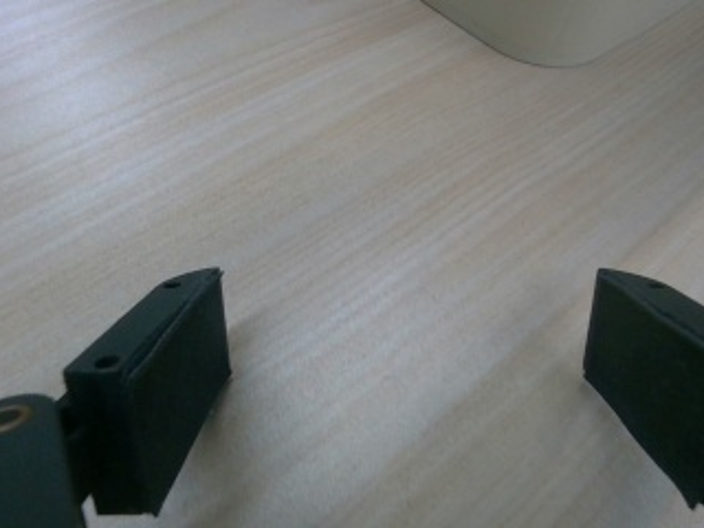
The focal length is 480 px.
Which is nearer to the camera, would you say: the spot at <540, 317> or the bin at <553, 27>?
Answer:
The spot at <540, 317>.
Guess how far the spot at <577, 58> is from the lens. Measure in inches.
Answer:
About 6.0 in.
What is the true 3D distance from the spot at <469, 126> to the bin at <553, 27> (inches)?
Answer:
About 1.6 in.
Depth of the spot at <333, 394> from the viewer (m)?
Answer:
About 0.102 m.
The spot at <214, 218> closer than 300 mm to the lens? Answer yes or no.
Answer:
Yes.
